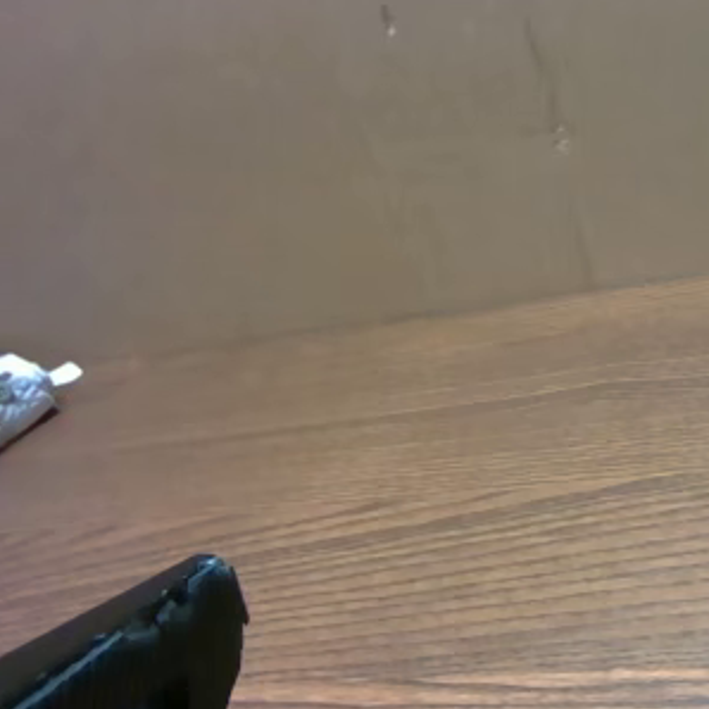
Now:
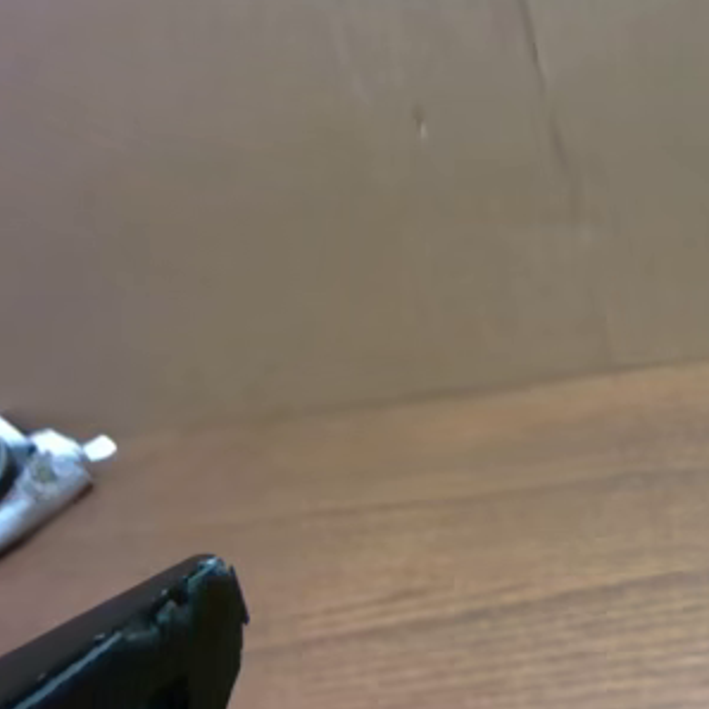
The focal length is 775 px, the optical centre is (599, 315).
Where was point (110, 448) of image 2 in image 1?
[76, 373]
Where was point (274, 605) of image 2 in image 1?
[240, 516]
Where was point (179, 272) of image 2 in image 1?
[140, 187]
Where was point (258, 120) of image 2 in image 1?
[215, 19]
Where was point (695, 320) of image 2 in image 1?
[678, 235]
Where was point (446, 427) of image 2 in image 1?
[420, 346]
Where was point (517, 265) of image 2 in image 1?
[493, 177]
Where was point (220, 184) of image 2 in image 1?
[178, 91]
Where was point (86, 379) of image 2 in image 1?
[49, 302]
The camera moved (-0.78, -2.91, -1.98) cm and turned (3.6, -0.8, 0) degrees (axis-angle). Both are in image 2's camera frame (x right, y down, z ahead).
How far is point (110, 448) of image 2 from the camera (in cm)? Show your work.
In image 1: (76, 373)
Lens distortion: too large to triangulate
Estimated depth ≈ 73.8 cm
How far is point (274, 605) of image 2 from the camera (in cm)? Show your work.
In image 1: (240, 516)
Lens distortion: small
Without the rotation = (240, 516) rotated by (-3.6, 0.8, 0) degrees = (247, 567)
Shift in y = 567 - 605 = -38 px
Pixels from centre = 567 - 315 = 252 px
Depth = (focal length × move down - pixels from centre × move ahead) / shift = (775 × (-2.91) - 252 × (-1.98)) / (-38) = (-2255.25 - (-498.96)) / (-38) = -1756.29 / (-38) = 46.2 cm
